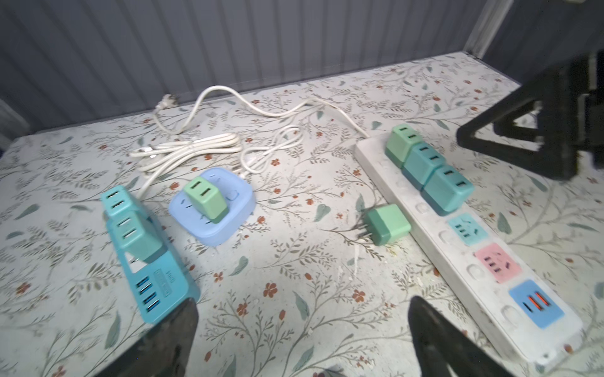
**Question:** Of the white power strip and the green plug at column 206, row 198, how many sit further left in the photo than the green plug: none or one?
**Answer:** none

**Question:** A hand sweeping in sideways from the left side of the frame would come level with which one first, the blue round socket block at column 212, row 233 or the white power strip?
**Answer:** the blue round socket block

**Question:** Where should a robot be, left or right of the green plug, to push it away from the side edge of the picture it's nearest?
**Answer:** left

